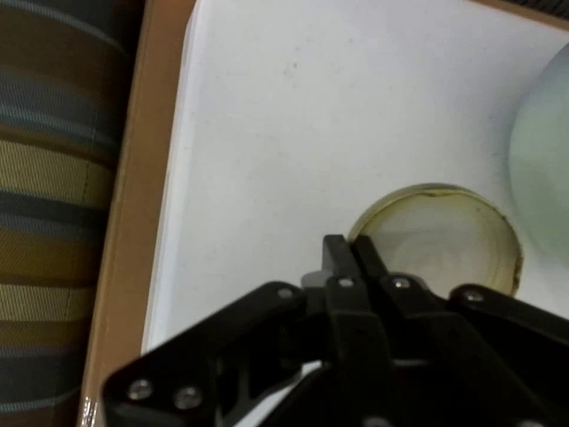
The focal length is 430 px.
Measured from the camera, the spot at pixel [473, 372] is 85 mm away.
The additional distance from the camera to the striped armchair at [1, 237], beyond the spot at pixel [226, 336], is 110 mm.
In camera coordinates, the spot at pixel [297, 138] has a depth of 214 mm.
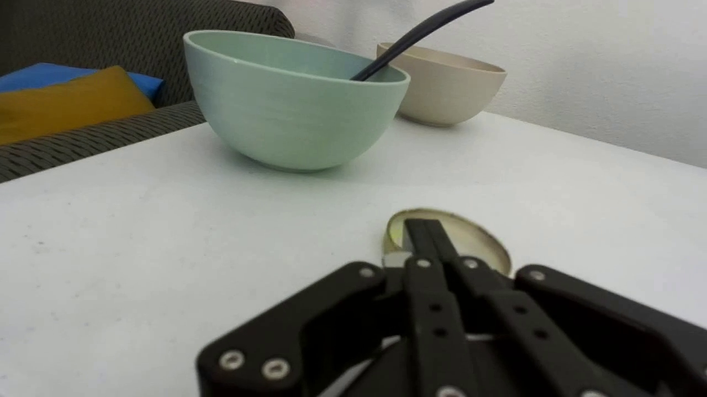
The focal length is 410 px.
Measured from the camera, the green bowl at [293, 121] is 221 mm away.
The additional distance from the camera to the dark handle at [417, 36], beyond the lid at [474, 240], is 81 mm.
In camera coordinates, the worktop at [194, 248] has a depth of 183 mm.
